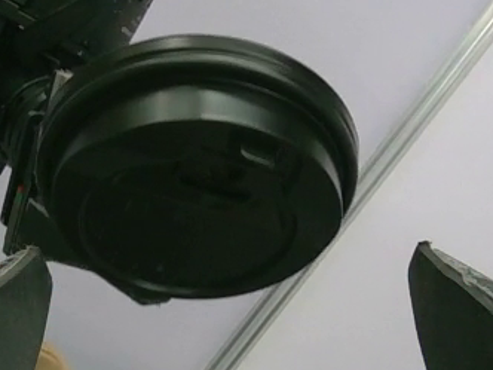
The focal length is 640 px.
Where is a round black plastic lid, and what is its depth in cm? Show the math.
Position in the image: (196, 158)
Opposite edges: (37, 167), (355, 167)
Span in pixels = 355 - 37 = 318 px
Real span ≈ 9.0 cm
Distance from the camera = focal length * real span / span in pixels = 640 * 9.0 / 318 = 18.1 cm
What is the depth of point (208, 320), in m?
1.03
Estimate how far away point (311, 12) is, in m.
0.88
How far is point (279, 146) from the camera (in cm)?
16.4
